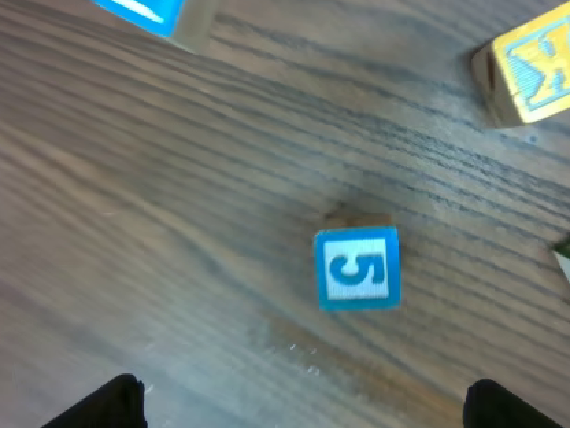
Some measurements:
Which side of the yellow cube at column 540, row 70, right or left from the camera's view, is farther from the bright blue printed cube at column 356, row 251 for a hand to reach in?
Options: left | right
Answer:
right
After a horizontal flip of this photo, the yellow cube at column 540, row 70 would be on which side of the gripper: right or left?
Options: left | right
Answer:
left
